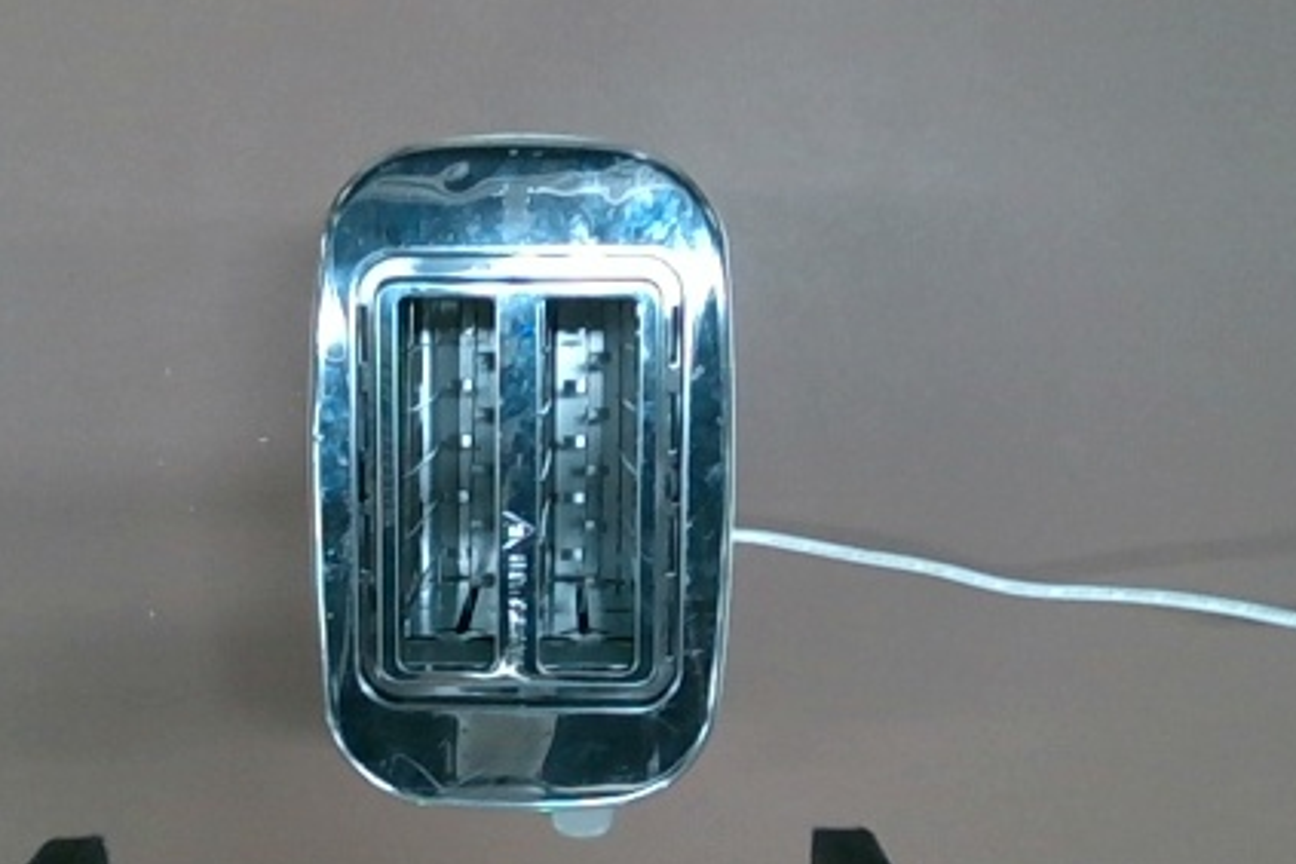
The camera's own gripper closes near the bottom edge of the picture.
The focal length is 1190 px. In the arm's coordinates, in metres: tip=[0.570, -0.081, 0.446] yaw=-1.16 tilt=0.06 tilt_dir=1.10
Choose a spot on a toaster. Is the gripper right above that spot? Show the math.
Toaster: at (519, 464)
Going straight down, the gripper lands at: (534, 532)
Offset right in the image ≈ -0.005 m
Offset up in the image ≈ 0.025 m
Image right, in the arm's axes = (cos(yaw), sin(yaw)) = (cos(-1.16), sin(-1.16)) = (0.399, -0.917)
Image up, in the arm's axes = (-sin(yaw), cos(yaw)) = (0.917, 0.399)
Move = offset right × image right + offset up × image up = -0.005 × (0.399, -0.917) + 0.025 × (0.917, 0.399) = (0.021, 0.015) m
Goal = tip + move = (0.570, -0.081) + (0.021, 0.015) = (0.591, -0.066) m
Length of the move = √(0.021² + 0.015²) = 0.026 m
Lined up (within 0.02 m)? 0.026 ≥ 0.02, so no
